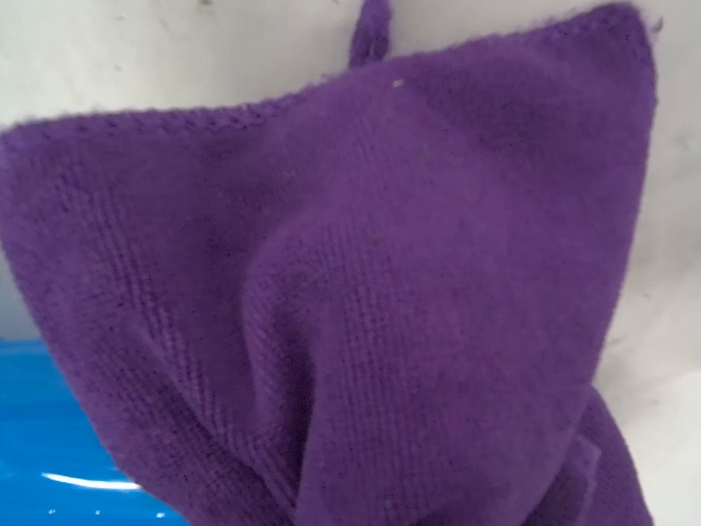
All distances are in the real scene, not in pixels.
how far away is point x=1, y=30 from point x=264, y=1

2.5 in

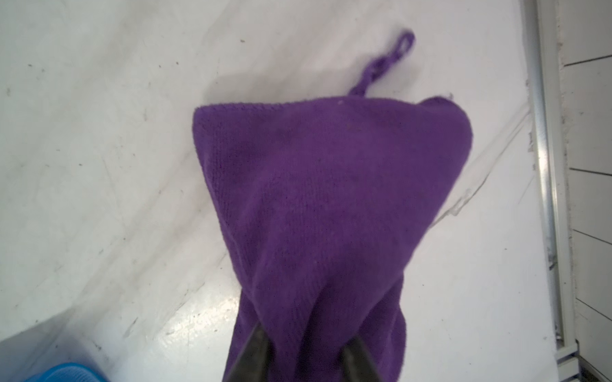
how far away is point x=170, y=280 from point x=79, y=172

2.7 in

